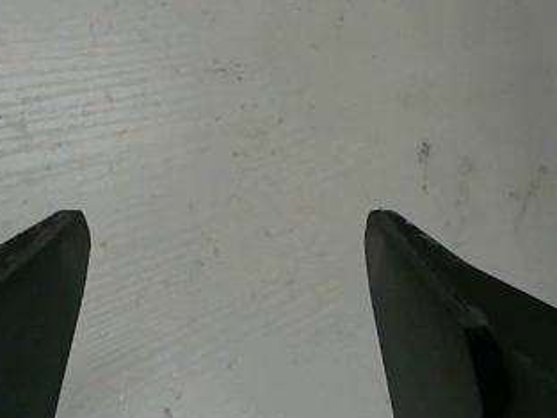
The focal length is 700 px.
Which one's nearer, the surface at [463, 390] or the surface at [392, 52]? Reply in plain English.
Between the surface at [463, 390] and the surface at [392, 52], the one closer to the camera is the surface at [463, 390].
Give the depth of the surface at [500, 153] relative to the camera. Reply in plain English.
The z-distance from the camera to the surface at [500, 153] is 37.4 centimetres.
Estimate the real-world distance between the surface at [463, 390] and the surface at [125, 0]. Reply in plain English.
distance from the surface at [463, 390] to the surface at [125, 0] is roughly 20.3 centimetres
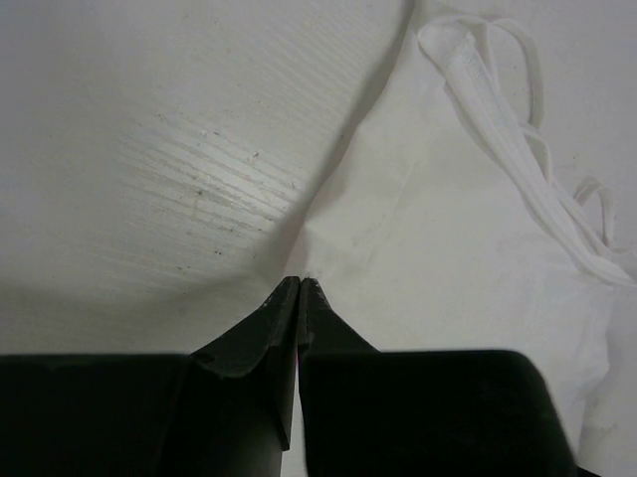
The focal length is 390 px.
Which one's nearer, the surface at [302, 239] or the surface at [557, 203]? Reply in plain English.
Between the surface at [302, 239] and the surface at [557, 203], the one closer to the camera is the surface at [302, 239].
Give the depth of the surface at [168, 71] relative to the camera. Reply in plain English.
The z-distance from the camera to the surface at [168, 71] is 13.7 centimetres.
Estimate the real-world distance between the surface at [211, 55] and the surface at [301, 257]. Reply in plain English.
distance from the surface at [211, 55] to the surface at [301, 257] is roughly 8.9 centimetres
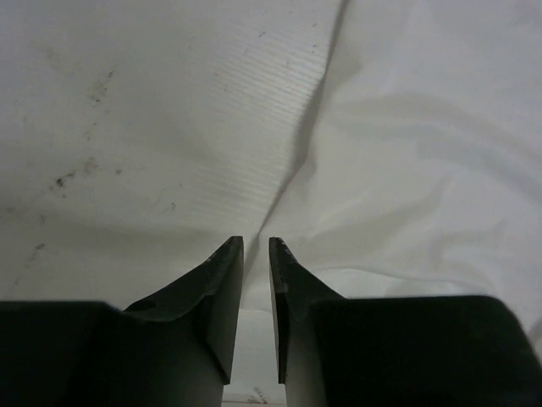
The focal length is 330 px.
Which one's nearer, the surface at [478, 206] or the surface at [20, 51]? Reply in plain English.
Between the surface at [478, 206] and the surface at [20, 51], the one closer to the camera is the surface at [20, 51].
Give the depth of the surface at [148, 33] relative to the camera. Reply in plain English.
The z-distance from the camera to the surface at [148, 33] is 15.3 centimetres.
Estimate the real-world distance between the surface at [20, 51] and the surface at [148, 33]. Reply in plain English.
distance from the surface at [20, 51] to the surface at [148, 33] is roughly 5.4 centimetres
